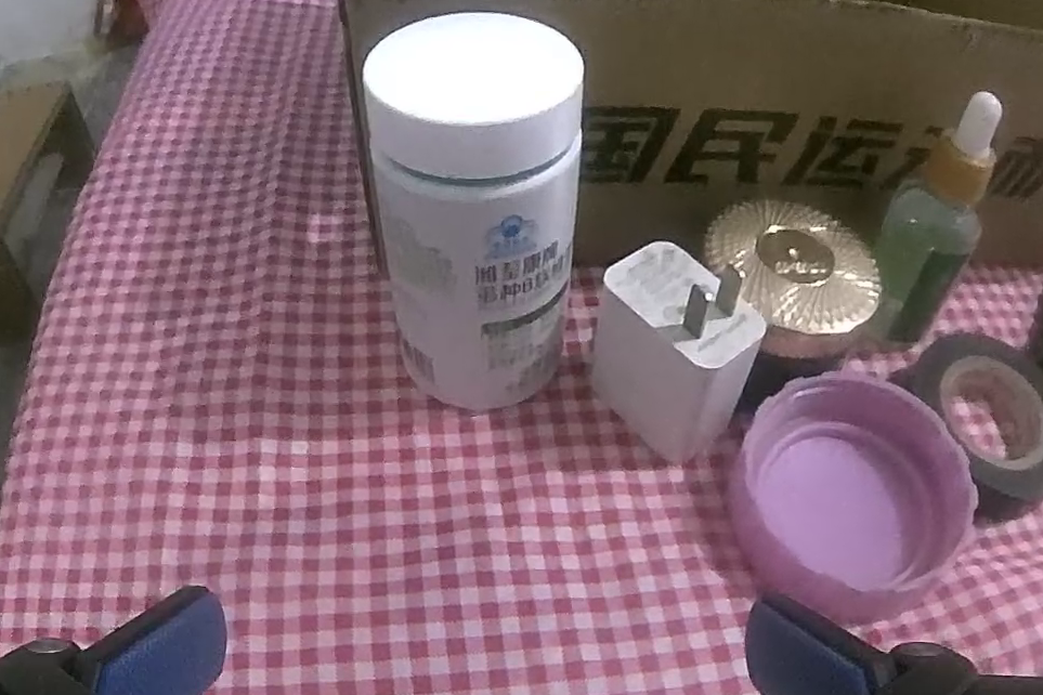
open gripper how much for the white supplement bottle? 4.7 cm
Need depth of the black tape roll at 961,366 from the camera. 23.5 cm
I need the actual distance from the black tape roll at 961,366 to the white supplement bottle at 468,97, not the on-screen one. 18.2 cm
